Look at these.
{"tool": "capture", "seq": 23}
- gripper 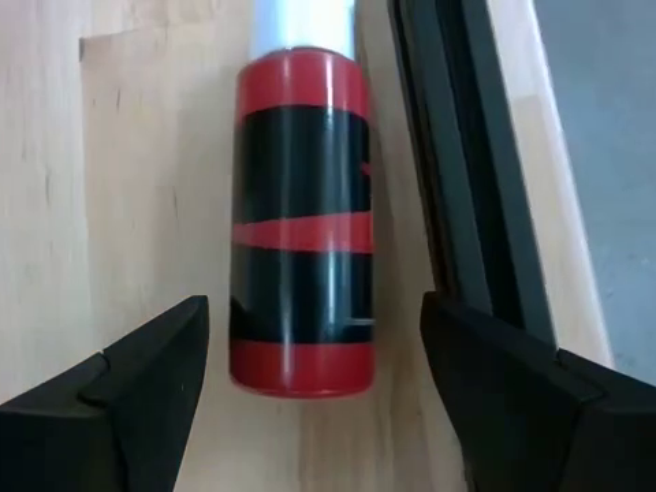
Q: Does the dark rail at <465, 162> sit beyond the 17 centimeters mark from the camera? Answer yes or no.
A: no
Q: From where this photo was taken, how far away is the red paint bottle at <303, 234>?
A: 9.2 centimeters
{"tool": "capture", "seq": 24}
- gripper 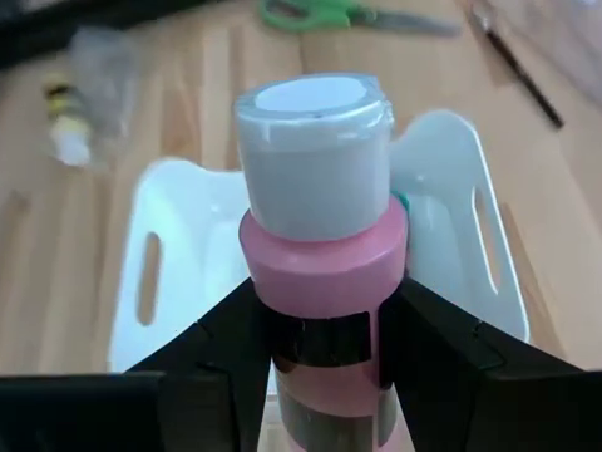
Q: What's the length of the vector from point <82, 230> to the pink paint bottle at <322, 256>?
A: 33.7 centimeters
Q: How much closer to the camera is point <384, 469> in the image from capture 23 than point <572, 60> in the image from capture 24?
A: 17.6 centimeters
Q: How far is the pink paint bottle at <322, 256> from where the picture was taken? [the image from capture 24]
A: 7.4 centimeters
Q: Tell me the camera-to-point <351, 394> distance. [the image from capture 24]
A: 8.7 centimeters
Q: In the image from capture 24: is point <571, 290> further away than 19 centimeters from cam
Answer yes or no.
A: yes
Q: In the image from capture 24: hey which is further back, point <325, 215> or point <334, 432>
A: point <334, 432>
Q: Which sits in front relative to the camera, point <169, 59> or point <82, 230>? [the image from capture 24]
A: point <82, 230>
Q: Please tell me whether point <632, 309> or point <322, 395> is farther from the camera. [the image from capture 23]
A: point <632, 309>
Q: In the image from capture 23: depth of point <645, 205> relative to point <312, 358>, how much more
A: 63.1 centimeters
